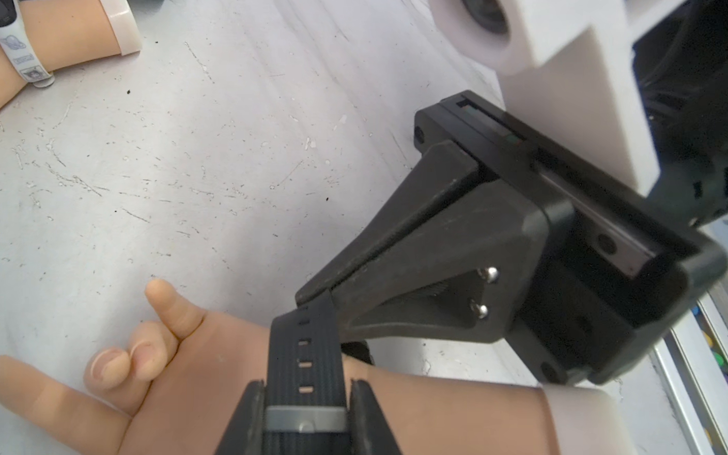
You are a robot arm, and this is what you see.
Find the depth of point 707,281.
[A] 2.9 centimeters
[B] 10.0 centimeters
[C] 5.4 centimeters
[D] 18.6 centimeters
B
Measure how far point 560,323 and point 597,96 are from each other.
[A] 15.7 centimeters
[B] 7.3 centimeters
B
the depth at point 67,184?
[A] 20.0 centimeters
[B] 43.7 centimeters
A
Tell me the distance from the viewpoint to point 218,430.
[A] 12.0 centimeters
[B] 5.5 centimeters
A
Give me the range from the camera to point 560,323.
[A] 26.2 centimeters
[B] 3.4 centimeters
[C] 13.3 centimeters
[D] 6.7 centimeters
C
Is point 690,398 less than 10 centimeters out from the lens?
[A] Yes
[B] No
B
